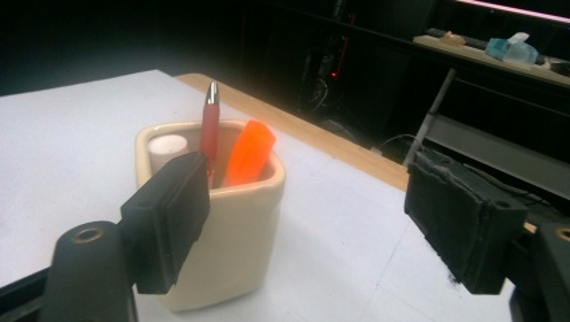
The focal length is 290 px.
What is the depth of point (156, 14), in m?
1.198
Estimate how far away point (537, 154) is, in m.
1.310
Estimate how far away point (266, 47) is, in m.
1.359
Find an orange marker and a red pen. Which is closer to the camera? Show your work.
Orange marker: at (256, 140), depth ~ 17.3 cm
Red pen: at (210, 114), depth ~ 19.5 cm
Compare the depths: 17.3 < 19.5
Answer: orange marker
